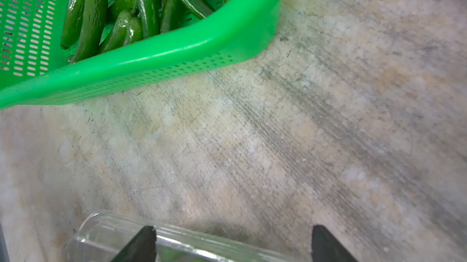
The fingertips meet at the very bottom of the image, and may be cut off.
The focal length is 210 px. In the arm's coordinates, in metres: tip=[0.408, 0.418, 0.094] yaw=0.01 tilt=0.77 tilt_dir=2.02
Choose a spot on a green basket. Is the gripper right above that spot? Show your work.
Green basket: at (2, 60)
Spot straight below the gripper: (272, 212)
Offset right in the picture ≈ -0.305 m
Offset up in the picture ≈ 0.144 m
Picture right, in the arm's axes = (cos(yaw), sin(yaw)) = (cos(0.01), sin(0.01)) = (1.000, 0.010)
Picture up, in the arm's axes = (-sin(yaw), cos(yaw)) = (-0.010, 1.000)
Move = offset right * picture right + offset up * picture up = -0.305 * (1.000, 0.010) + 0.144 * (-0.010, 1.000) = (-0.306, 0.141) m
New position = tip + move = (0.408, 0.418) + (-0.306, 0.141) = (0.102, 0.559) m
Length of the move = sqrt((-0.306)^2 + 0.141^2) = 0.337 m
Lined up (within 0.02 m)? 0.337 >= 0.02, so no
